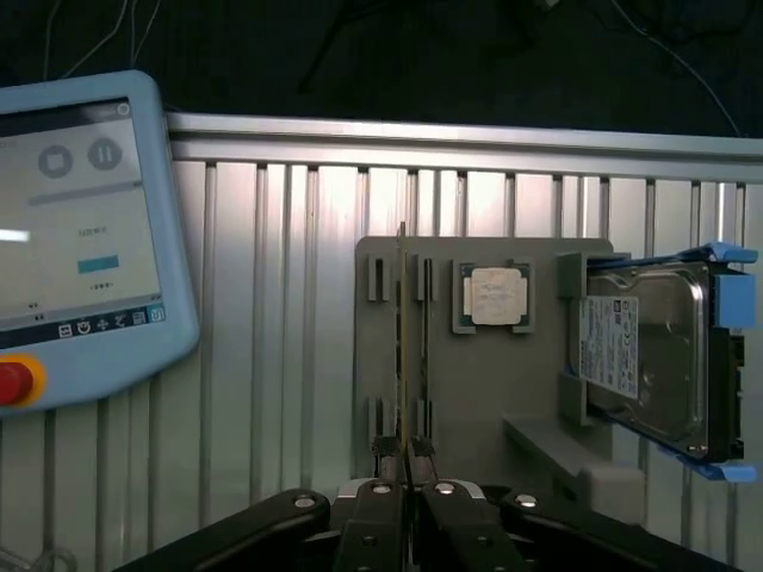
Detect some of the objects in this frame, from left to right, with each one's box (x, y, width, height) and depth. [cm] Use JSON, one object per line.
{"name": "blue tablet controller", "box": [0, 72, 199, 345], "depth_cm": 33.0}
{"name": "silver hard drive", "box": [573, 261, 169, 199], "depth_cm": 24.9}

